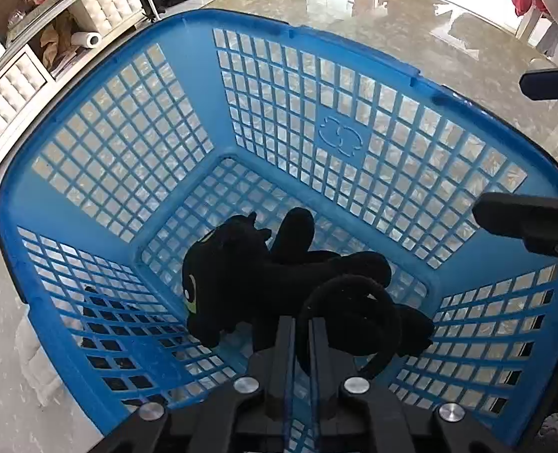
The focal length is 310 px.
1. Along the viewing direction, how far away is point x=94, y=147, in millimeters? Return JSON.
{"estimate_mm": 171}
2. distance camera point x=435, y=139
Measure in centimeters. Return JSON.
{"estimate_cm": 13.1}
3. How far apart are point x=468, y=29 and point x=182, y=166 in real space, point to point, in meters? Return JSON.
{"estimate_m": 0.461}
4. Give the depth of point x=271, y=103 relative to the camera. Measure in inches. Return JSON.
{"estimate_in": 7.4}
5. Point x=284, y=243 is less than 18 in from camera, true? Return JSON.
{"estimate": true}
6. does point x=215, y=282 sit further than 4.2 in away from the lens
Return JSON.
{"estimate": true}
